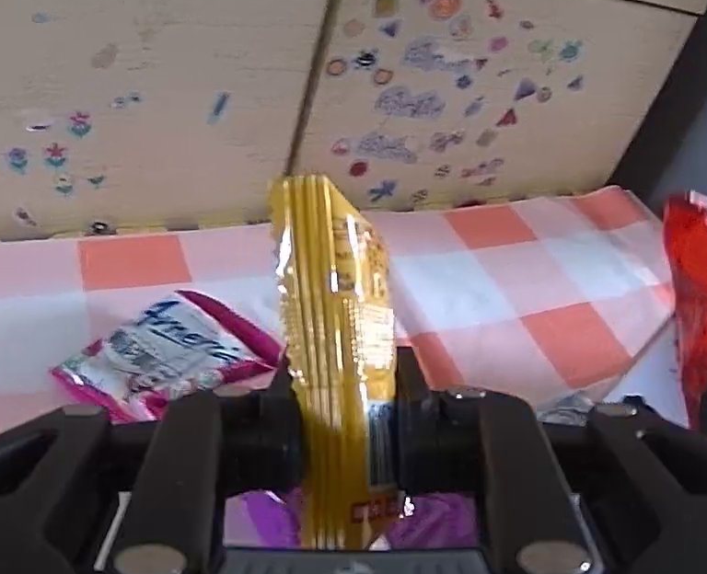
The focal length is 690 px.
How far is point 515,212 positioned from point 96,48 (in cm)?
28.2

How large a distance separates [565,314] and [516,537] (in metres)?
0.325

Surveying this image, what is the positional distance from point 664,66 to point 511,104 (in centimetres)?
12.6

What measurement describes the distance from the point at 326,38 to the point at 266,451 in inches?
9.98

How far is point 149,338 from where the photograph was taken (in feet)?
0.891

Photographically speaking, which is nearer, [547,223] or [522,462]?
[522,462]

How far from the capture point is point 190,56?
289 mm

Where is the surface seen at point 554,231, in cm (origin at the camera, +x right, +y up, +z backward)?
(13.1, 3.4, -43.3)

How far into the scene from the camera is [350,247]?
0.376 feet

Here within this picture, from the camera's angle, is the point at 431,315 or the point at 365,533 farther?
the point at 431,315

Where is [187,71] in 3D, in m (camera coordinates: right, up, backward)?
(-0.076, 0.097, -0.295)

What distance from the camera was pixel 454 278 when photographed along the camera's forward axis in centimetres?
37.7

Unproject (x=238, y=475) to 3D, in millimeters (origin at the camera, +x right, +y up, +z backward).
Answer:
(-17, -29, -102)

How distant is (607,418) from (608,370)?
27.8cm

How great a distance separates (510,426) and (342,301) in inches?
1.35

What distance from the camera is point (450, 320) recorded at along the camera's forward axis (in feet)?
1.153

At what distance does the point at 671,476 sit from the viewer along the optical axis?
0.075m

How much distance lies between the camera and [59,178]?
31.4 centimetres

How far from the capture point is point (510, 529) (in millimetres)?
69

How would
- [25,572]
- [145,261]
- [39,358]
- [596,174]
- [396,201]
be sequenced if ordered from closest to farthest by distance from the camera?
[25,572] → [39,358] → [145,261] → [396,201] → [596,174]

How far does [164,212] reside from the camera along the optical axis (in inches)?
13.95

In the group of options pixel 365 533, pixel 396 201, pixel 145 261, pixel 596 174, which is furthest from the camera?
pixel 596 174

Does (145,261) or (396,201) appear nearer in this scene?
(145,261)
